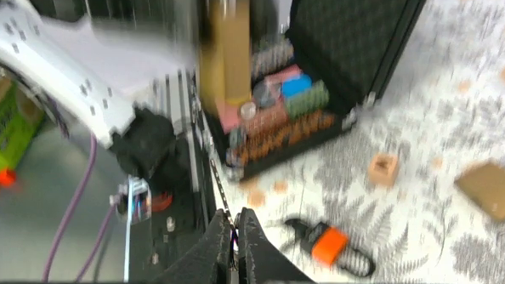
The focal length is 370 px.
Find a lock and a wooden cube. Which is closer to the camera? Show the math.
Lock: at (487, 183), depth ≈ 41.4 cm
Wooden cube: at (385, 161), depth ≈ 46.3 cm
Compare the depths: 41.4 < 46.3
Answer: lock
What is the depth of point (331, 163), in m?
0.522
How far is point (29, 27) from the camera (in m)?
0.434
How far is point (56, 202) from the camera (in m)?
0.684
